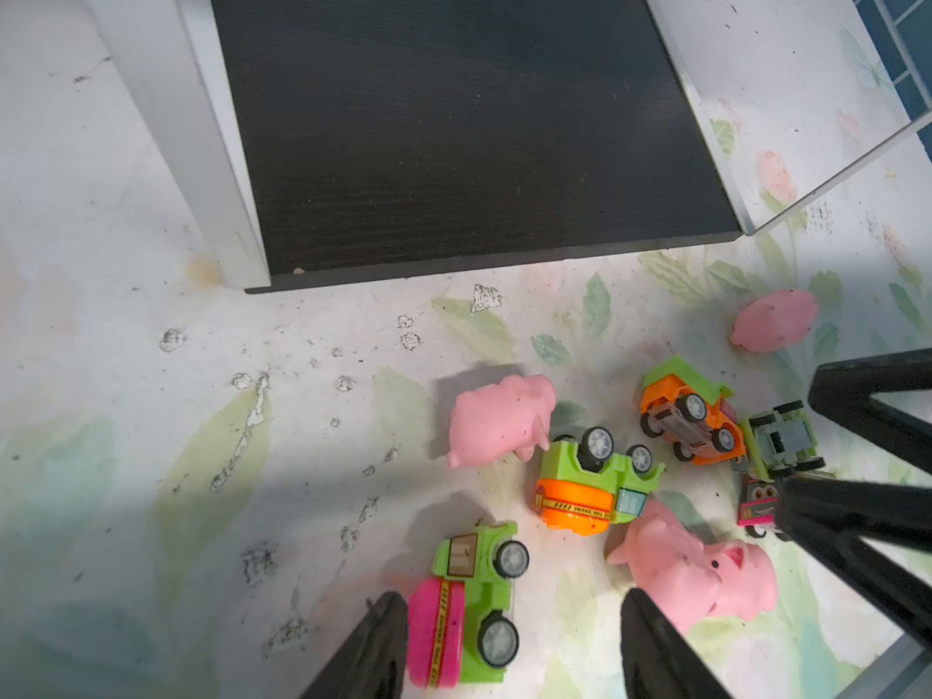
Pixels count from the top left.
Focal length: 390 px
What's your best estimate of how long the pig at <504, 413> is?
Roughly 3.9 centimetres

Depth to the pig at <504, 413>, please.
Roughly 14.3 centimetres

